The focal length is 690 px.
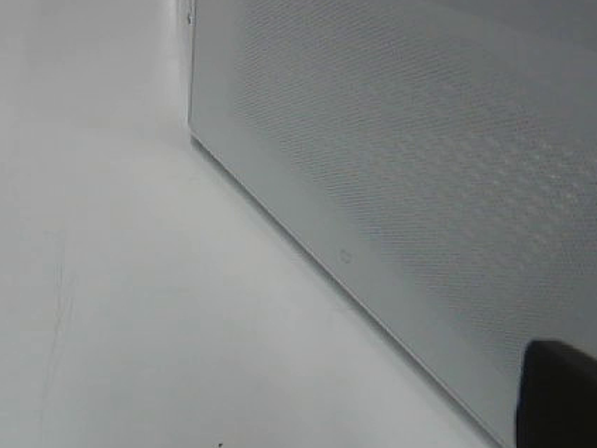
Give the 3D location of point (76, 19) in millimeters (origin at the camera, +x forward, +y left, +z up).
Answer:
(622, 200, 186)

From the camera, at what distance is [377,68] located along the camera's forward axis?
336mm

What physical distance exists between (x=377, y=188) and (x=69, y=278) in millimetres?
202

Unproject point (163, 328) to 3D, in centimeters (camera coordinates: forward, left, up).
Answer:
(41.3, 8.1, -6.3)

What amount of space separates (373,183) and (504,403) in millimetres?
132

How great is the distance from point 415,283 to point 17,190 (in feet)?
0.923

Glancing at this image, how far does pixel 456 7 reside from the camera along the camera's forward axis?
0.942 feet

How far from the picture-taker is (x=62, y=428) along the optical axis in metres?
0.364

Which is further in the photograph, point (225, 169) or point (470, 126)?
point (225, 169)

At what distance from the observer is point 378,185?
372 millimetres

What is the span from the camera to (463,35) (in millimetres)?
291

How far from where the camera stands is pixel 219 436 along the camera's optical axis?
0.373m

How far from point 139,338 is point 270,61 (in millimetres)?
180

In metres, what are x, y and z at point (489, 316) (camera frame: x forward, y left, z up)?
(0.349, -0.092, -0.045)

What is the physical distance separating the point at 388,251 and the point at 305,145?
78 mm

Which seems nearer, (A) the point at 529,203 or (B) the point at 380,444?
(A) the point at 529,203

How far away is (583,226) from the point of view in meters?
0.285

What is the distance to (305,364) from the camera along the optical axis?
40.8cm

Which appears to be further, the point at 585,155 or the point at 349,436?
the point at 349,436

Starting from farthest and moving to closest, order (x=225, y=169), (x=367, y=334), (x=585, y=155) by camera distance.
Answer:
1. (x=225, y=169)
2. (x=367, y=334)
3. (x=585, y=155)

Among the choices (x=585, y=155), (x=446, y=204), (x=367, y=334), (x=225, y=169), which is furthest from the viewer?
(x=225, y=169)

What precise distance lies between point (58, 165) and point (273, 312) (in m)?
0.197

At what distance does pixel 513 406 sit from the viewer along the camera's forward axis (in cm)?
36.5
